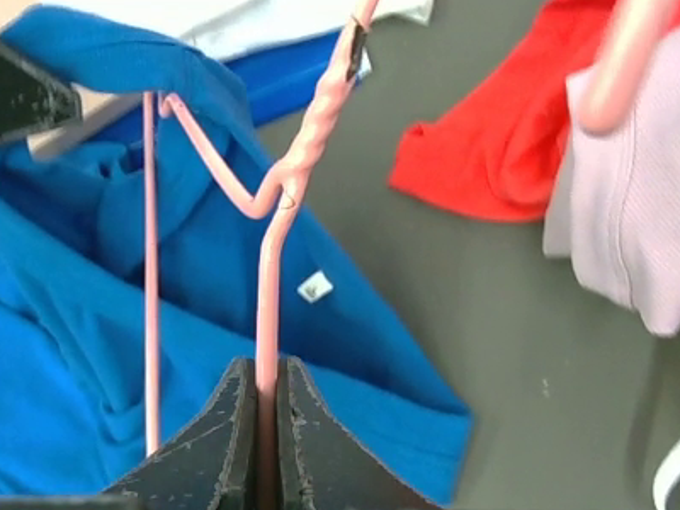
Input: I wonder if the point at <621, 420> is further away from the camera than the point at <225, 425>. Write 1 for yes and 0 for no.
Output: 1
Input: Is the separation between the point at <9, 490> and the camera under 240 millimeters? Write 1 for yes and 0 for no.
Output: 0
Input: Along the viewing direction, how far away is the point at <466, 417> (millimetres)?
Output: 325 millimeters
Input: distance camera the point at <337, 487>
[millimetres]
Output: 79 millimeters
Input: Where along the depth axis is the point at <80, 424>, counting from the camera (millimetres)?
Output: 366 millimeters
